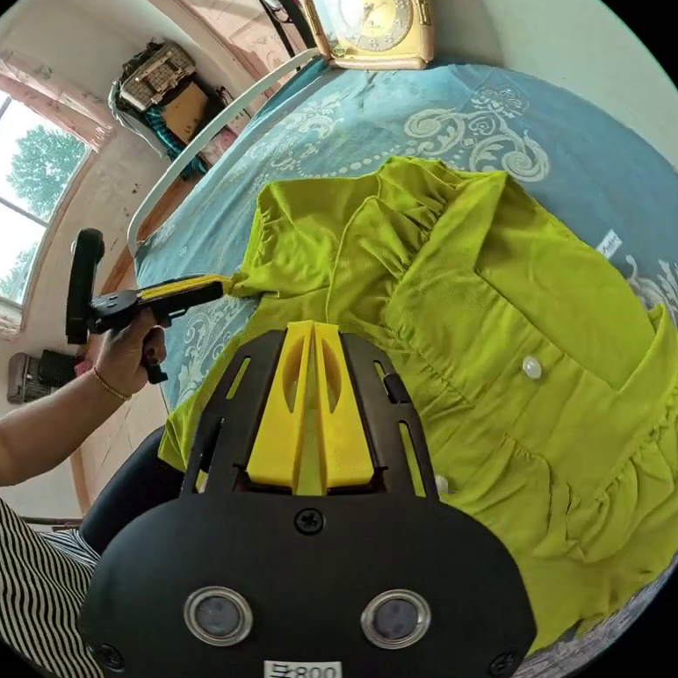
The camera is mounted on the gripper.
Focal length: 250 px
Say the depth of pixel x=241, y=156. Use m. Roughly is fine. Just the number.
=> 0.61
Is it pixel x=235, y=175 or pixel x=147, y=505 that's closer to the camera?
=> pixel x=147, y=505
How much distance lies between pixel x=385, y=154 and pixel x=514, y=433, point to point (m)? Roughly is fine. Just the number.
=> 0.50
the depth at pixel x=514, y=433 (m)? Roughly is fine. Just the number.
=> 0.22
Depth-wise, which is further back, pixel x=439, y=274 or pixel x=385, y=154?
=> pixel x=385, y=154
Work out how far pixel x=225, y=191 is from the camera's viewpoint. Use m. Roughly is fine. Just the number.
=> 0.58
Please determine how far apart pixel x=235, y=175 and pixel x=241, y=156 are. Use m. Roughly is fine. Just the number.
=> 0.10
